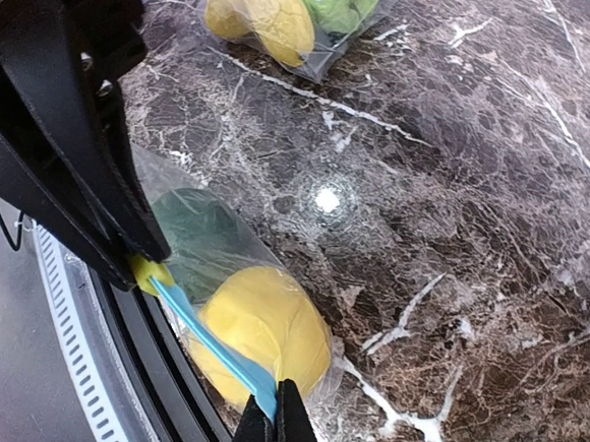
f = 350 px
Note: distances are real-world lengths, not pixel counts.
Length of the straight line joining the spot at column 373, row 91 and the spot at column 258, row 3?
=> ~12.7 cm.
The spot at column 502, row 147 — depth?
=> ~22.8 cm.
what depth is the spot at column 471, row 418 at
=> ~17.3 cm.
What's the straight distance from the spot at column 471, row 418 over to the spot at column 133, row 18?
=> ~26.8 cm.
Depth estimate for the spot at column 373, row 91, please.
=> ~27.7 cm.
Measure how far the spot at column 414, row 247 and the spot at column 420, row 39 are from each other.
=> ~20.2 cm.
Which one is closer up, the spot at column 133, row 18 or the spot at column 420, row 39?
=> The spot at column 133, row 18.
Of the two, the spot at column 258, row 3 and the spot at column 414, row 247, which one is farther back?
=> The spot at column 258, row 3.
